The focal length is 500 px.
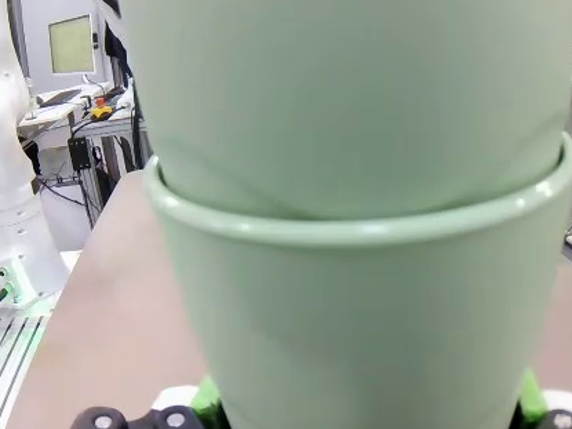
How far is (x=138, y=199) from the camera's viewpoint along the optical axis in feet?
2.93

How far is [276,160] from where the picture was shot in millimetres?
57

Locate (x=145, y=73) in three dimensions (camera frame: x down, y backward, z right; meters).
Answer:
(-0.018, -0.062, -0.019)

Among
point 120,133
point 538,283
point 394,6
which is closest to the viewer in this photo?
point 394,6

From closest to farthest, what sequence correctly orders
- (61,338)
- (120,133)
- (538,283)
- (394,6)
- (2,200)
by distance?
1. (394,6)
2. (538,283)
3. (61,338)
4. (2,200)
5. (120,133)

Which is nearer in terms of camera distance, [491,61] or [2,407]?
[491,61]

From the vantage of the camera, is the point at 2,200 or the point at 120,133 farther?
the point at 120,133

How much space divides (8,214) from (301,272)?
900mm

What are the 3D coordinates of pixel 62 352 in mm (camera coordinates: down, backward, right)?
(149, -494, -242)

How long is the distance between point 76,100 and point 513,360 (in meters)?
2.60

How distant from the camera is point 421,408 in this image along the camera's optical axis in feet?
0.23

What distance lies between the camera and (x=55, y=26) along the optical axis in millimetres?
2628

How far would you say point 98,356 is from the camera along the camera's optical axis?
479mm

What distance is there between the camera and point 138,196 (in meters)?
0.92

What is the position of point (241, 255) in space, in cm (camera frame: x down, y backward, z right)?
(0.5, -6.2, -0.6)

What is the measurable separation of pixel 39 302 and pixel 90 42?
2.09m

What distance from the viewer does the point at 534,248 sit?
0.204 ft

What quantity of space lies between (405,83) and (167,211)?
1.43 inches

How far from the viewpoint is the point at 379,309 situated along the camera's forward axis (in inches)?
2.40

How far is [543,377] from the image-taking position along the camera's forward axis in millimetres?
332

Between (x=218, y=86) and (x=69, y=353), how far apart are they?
51.3cm

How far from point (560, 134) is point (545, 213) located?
1.2 centimetres

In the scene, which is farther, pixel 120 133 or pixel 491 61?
pixel 120 133
